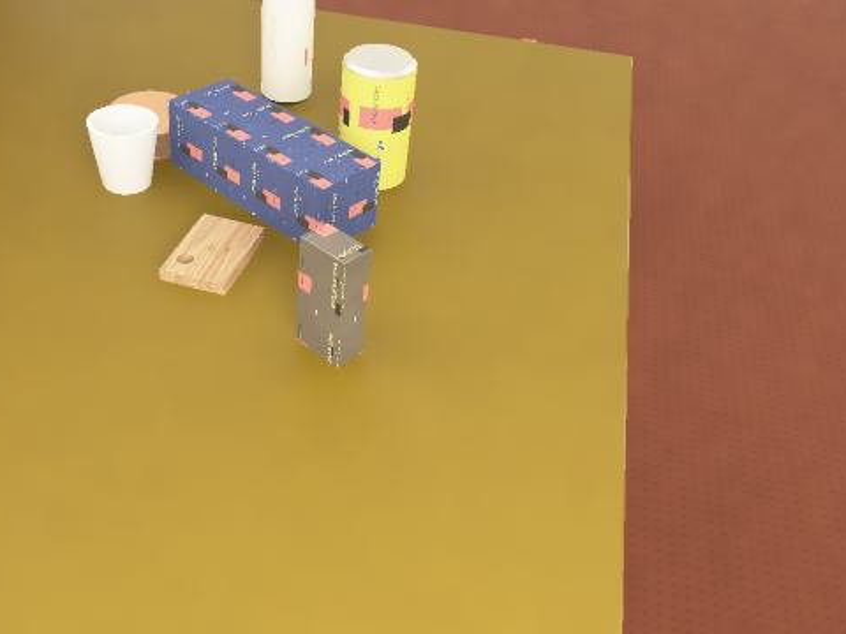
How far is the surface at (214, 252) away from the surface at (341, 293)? 7.0 inches
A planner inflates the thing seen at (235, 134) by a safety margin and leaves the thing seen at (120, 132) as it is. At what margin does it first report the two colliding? 0.8 inches
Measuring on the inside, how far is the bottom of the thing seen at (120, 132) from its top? 2.3 inches
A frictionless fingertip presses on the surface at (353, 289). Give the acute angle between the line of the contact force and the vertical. 90 degrees
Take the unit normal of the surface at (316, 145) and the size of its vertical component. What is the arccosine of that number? 0 degrees
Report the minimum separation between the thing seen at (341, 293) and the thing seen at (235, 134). 3.7 inches
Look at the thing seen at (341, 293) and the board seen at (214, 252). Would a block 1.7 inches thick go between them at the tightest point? yes
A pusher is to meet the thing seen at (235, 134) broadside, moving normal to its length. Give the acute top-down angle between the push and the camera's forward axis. 41 degrees
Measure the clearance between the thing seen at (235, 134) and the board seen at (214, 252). 0.6 inches
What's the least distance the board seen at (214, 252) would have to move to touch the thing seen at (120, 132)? 3.0 inches
